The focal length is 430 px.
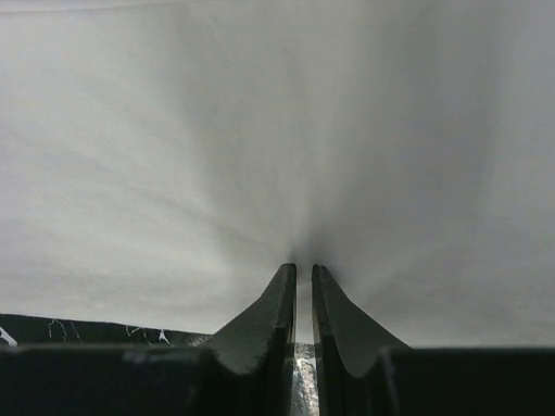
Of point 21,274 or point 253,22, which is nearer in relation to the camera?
point 253,22

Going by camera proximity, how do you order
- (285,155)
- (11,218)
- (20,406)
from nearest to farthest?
(20,406) < (285,155) < (11,218)

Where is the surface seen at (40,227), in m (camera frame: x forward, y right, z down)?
(0.169, -0.090, 0.008)

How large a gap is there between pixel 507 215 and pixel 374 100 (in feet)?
0.178

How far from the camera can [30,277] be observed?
18.0 cm

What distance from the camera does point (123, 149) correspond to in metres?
0.145

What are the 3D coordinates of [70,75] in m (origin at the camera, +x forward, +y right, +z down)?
(0.138, -0.064, -0.041)

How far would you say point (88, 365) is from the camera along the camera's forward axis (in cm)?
3.5

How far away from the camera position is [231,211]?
14.7 centimetres

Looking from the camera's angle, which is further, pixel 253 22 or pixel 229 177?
pixel 229 177

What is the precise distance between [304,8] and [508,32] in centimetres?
5.2

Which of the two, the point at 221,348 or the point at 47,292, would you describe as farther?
the point at 47,292

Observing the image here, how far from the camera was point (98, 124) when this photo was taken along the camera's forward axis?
0.468ft

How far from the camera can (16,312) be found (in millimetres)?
190

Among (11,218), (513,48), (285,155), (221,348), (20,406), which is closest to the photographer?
(20,406)

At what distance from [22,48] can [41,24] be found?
0.011m

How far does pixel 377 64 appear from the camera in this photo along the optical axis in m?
0.115

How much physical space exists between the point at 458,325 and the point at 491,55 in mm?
91

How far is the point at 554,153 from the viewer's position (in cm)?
11.4

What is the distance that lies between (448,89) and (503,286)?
6.9 cm

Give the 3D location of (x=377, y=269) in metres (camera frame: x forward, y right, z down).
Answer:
(0.144, 0.034, 0.021)

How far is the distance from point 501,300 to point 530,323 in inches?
0.56

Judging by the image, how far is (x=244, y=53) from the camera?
122 mm
